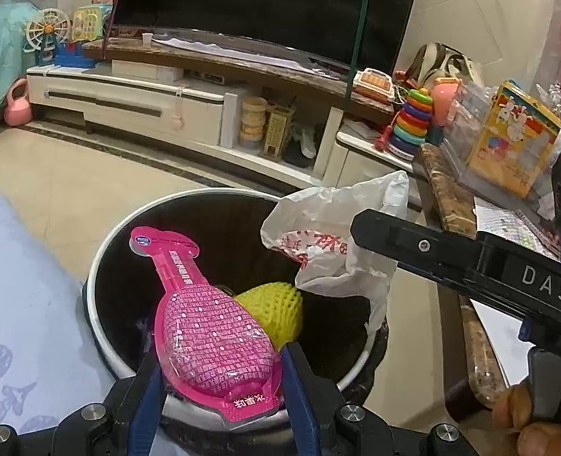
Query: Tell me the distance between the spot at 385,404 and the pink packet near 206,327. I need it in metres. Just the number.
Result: 0.556
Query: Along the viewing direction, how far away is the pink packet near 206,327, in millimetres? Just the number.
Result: 110
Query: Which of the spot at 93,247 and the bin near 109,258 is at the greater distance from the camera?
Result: spot at 93,247
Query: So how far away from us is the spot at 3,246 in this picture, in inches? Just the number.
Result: 8.0
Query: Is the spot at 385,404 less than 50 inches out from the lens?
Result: Yes
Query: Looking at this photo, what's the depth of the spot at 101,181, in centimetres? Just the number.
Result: 109.7
